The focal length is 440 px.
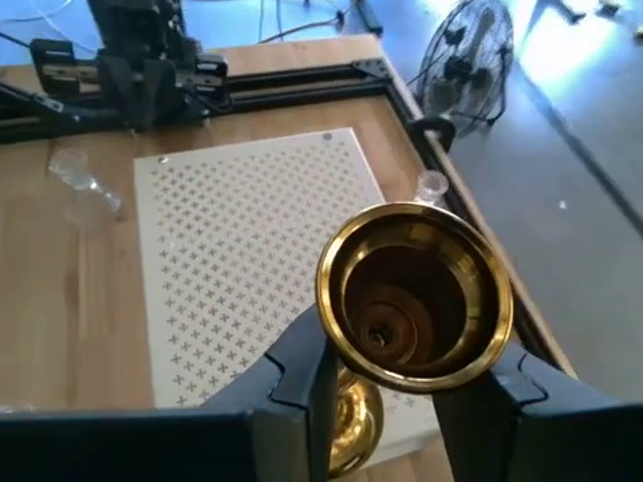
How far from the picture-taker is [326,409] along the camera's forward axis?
0.076 meters

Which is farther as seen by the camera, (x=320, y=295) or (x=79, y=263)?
(x=79, y=263)

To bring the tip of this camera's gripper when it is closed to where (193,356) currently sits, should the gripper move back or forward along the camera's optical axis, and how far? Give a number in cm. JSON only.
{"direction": "forward", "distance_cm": 22.5}

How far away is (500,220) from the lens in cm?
169.2

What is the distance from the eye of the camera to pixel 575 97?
218.7 cm

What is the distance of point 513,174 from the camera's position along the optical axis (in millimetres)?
1842

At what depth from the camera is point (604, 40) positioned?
8.263 feet

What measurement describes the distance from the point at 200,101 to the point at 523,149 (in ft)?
5.891

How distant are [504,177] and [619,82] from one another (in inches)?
44.82

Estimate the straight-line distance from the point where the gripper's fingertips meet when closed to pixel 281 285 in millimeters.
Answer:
269

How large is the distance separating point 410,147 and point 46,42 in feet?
1.606

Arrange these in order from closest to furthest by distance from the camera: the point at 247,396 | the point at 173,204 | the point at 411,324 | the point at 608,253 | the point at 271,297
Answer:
the point at 247,396, the point at 411,324, the point at 271,297, the point at 173,204, the point at 608,253

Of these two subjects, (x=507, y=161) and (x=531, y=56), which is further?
(x=531, y=56)

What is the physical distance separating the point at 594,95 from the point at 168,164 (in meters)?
2.472

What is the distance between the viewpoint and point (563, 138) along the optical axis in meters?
1.993

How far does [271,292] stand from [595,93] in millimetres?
2519

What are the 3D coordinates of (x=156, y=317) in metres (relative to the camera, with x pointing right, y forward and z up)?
(-0.130, 0.349, -0.061)

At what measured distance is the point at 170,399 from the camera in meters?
0.316

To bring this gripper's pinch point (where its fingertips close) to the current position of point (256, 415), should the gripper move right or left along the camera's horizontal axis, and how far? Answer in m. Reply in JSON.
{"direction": "left", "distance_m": 0.022}

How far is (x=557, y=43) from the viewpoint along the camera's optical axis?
247.2 centimetres

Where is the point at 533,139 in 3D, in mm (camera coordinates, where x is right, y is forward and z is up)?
(996, 1974, 475)

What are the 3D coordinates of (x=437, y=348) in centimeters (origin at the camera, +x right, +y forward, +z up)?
(2.4, 8.8, -2.2)

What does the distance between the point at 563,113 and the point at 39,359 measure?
235.4cm

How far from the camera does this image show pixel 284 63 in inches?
30.87

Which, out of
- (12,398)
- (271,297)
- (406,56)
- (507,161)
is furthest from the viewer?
(406,56)

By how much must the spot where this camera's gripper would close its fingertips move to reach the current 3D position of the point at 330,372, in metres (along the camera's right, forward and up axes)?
(-0.015, -0.030, -0.006)

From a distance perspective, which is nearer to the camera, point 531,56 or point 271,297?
point 271,297
